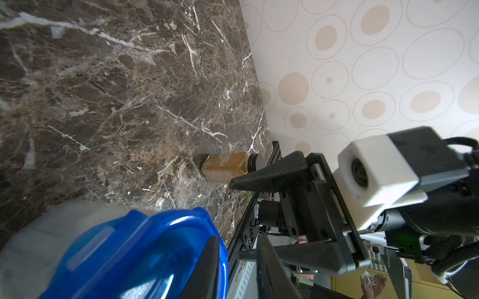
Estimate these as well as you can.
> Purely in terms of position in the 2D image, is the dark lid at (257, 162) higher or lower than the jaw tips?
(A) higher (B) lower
A
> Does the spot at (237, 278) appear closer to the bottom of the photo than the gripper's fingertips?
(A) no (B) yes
B
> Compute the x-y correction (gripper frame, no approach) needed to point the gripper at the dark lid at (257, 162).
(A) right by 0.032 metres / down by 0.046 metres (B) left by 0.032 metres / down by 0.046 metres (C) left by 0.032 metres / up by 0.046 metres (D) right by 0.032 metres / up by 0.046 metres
A
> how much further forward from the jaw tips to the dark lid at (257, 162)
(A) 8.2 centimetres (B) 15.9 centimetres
B
